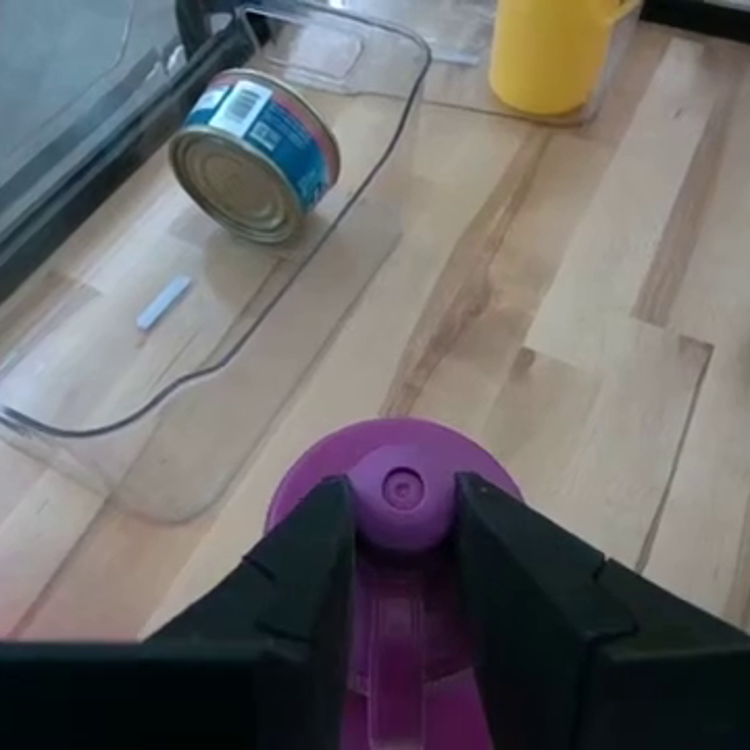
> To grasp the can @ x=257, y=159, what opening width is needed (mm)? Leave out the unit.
76
